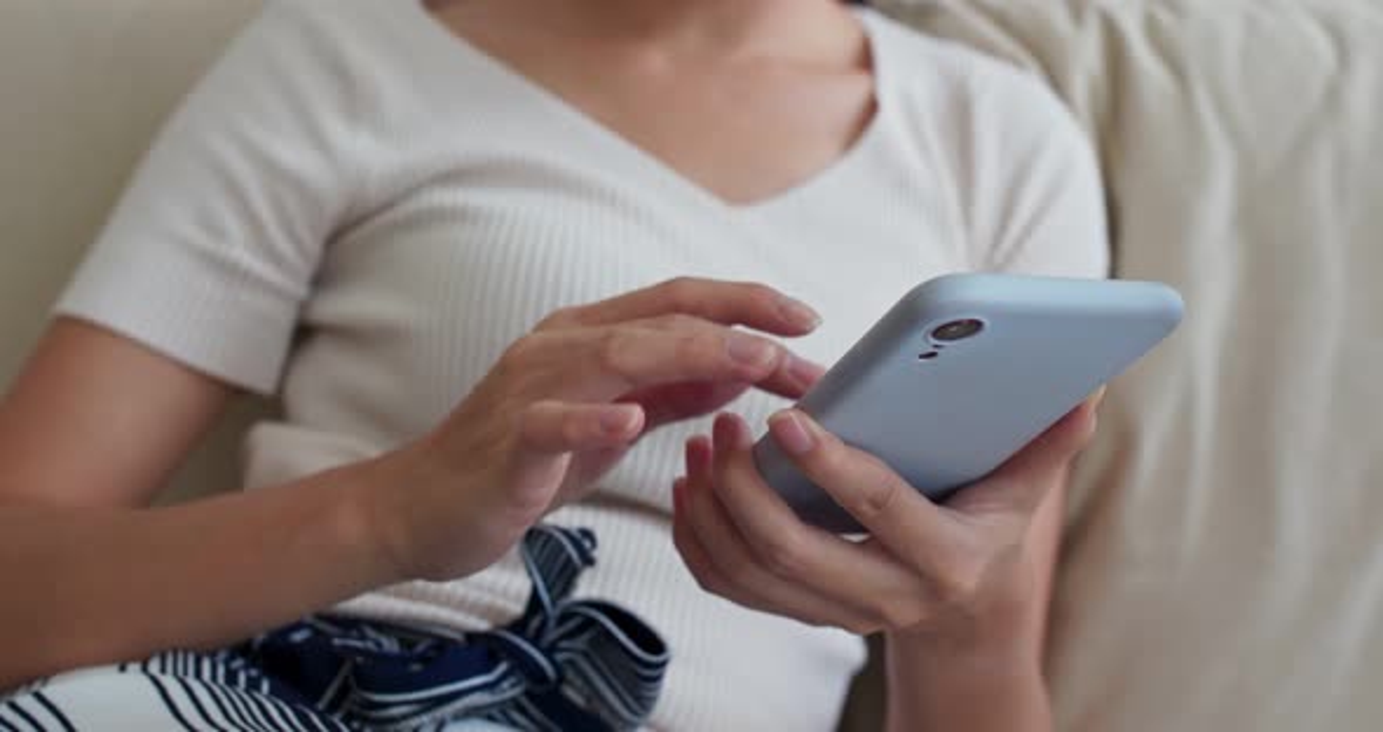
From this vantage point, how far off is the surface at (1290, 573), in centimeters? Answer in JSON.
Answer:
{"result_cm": 99.4}
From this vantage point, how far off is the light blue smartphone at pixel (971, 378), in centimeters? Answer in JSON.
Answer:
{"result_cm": 73.8}
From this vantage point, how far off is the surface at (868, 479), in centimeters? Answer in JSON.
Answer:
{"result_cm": 75.7}
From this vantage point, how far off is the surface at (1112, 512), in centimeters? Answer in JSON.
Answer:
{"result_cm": 103.8}
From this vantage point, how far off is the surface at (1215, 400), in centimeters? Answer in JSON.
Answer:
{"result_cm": 104.2}
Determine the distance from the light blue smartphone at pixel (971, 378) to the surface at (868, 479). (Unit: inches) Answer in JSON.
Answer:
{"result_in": 1.9}
